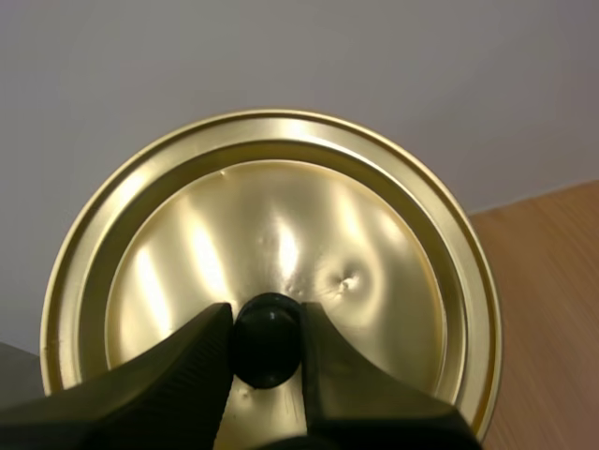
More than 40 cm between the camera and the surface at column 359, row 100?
no
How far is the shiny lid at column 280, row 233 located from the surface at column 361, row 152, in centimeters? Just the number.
4.5
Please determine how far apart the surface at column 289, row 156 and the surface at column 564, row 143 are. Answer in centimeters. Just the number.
35.8
